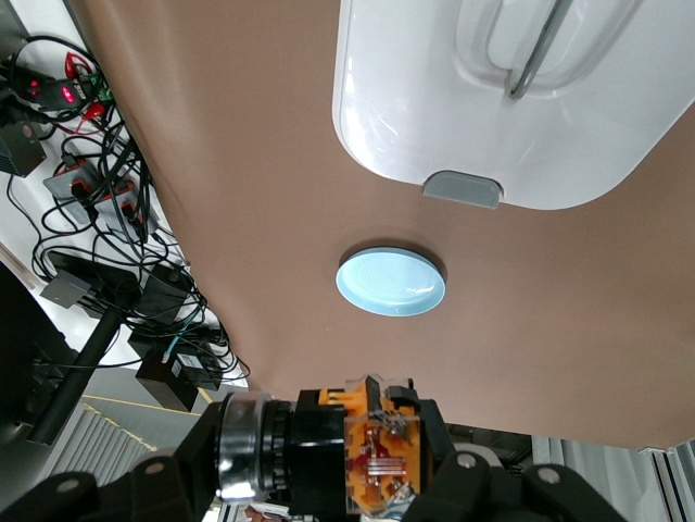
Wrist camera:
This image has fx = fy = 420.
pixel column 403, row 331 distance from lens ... 0.864 meters
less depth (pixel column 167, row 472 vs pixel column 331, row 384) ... pixel column 167, row 472
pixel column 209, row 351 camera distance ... 1.050 meters
